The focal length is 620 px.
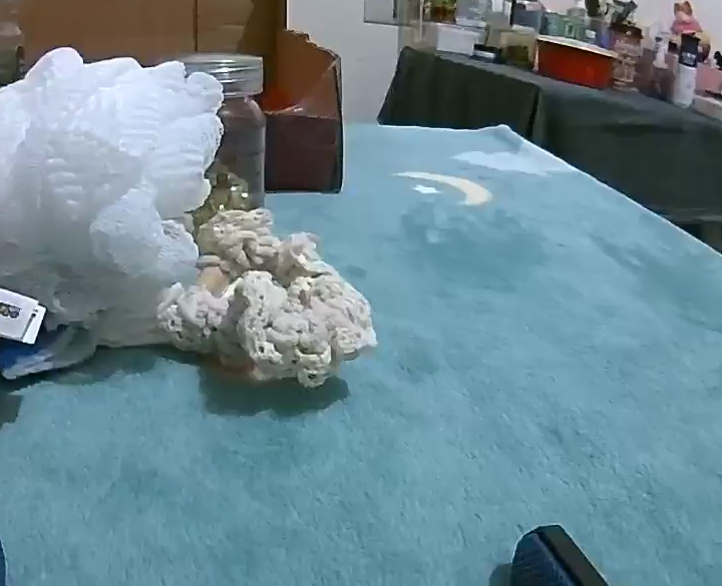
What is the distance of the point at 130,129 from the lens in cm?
14.0

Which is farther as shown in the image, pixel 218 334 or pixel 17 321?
pixel 218 334

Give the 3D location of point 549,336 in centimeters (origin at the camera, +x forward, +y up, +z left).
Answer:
(20.6, -1.4, -6.5)

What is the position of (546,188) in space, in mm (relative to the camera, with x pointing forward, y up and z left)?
(398, 70, -125)

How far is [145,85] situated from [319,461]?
10.6cm

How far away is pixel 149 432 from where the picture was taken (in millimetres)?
137

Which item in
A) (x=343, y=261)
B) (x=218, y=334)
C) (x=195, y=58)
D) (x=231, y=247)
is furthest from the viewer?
(x=343, y=261)

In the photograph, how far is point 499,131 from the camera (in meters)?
0.54

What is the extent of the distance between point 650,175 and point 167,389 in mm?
966

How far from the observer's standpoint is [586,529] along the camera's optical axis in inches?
4.88

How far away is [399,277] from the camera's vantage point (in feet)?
0.77

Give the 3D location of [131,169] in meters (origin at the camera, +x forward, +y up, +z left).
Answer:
(0.137, 0.030, 0.053)

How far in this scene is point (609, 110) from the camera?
0.87 metres

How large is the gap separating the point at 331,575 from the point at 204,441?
1.88 inches

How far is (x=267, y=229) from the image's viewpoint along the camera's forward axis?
0.628ft

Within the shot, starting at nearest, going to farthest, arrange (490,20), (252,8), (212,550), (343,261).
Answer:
(212,550) < (343,261) < (252,8) < (490,20)

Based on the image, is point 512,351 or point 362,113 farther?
point 362,113

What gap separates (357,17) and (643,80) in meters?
0.69

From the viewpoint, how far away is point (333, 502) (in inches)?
4.92

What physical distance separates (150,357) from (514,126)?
2.777 ft

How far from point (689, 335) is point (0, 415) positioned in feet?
0.78

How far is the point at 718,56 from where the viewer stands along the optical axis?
1.42 meters

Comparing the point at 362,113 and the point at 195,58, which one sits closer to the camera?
the point at 195,58
